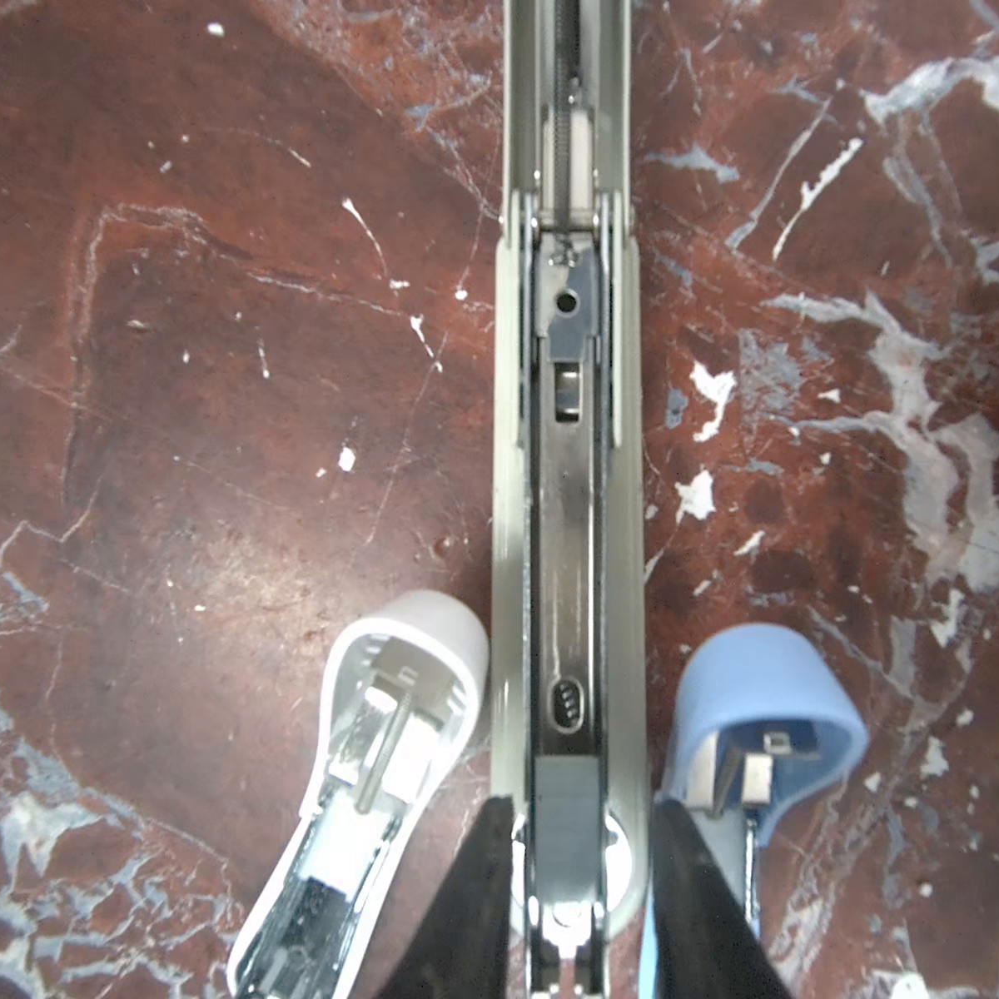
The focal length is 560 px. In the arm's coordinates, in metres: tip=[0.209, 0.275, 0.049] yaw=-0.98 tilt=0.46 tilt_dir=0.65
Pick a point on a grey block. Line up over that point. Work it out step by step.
Grey block: at (568, 792)
Going straight down, the gripper lands at: (570, 798)
Offset right in the image: about -0.001 m
Offset up in the image: about 0.001 m
Image right, in the arm's axes = (cos(yaw), sin(yaw)) = (cos(-0.98), sin(-0.98)) = (0.557, -0.830)
Image up, in the arm's axes = (-sin(yaw), cos(yaw)) = (0.830, 0.557)
Move = offset right * image right + offset up * image up = -0.001 * (0.557, -0.830) + 0.001 * (0.830, 0.557) = (0.000, 0.001) m
Goal = tip + move = (0.209, 0.275) + (0.000, 0.001) = (0.209, 0.276) m
Distance to move = sqrt(0.000^2 + 0.001^2) = 0.001 m
Lined up to begin with (within 0.02 m)? 0.001 < 0.02, so yes
